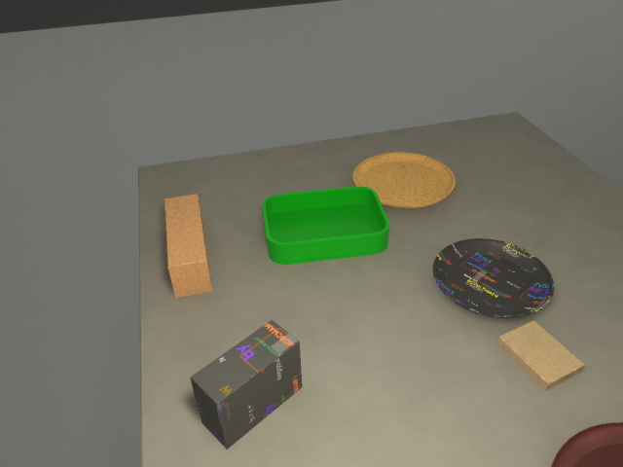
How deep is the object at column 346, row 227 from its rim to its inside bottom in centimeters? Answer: 3.2 cm
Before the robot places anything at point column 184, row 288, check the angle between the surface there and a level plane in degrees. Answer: 90 deg
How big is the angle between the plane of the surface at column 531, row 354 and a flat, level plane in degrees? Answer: 0 deg
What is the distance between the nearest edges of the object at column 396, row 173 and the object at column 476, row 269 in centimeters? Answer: 10.4 cm
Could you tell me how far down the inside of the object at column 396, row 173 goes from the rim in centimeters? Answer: 1.2 cm
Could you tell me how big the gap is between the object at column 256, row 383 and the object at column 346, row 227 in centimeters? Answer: 18.2 cm
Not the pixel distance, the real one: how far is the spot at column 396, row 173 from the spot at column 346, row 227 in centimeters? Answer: 18.5 cm
